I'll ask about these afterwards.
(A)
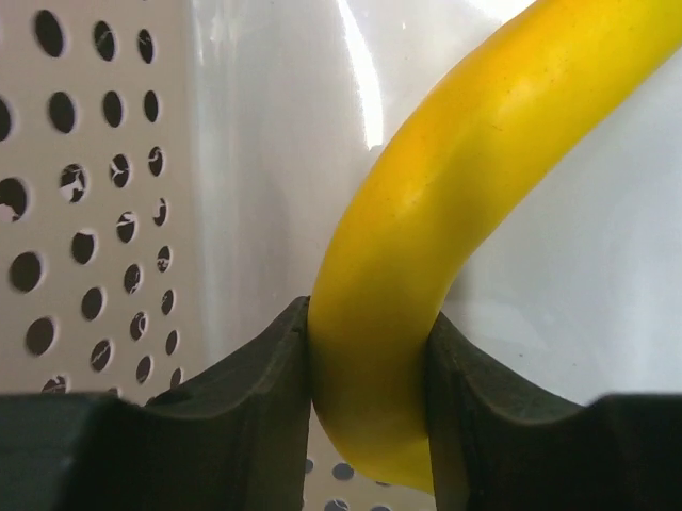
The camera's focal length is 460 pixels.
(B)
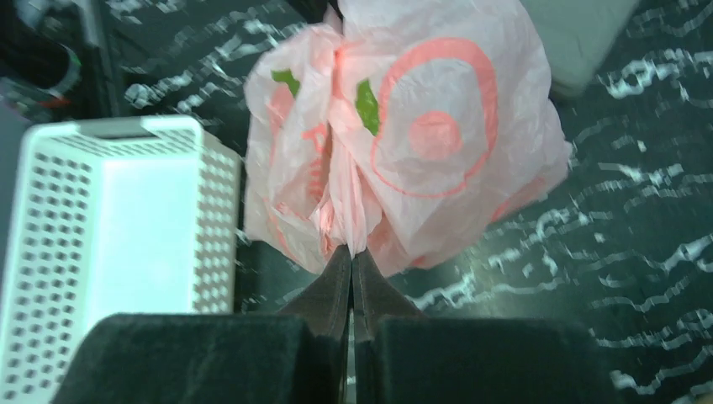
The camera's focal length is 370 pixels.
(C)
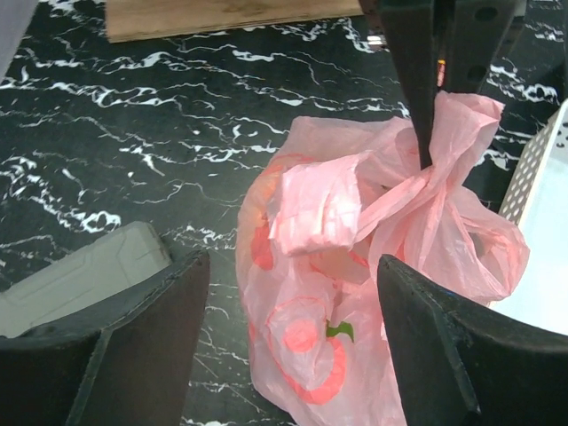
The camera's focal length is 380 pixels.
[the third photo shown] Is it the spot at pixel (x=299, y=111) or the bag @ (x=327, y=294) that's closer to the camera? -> bag @ (x=327, y=294)
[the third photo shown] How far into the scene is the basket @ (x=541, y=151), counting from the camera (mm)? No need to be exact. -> 377
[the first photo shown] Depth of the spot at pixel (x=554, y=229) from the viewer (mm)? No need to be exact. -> 139
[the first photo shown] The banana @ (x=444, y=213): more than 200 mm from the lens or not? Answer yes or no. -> No
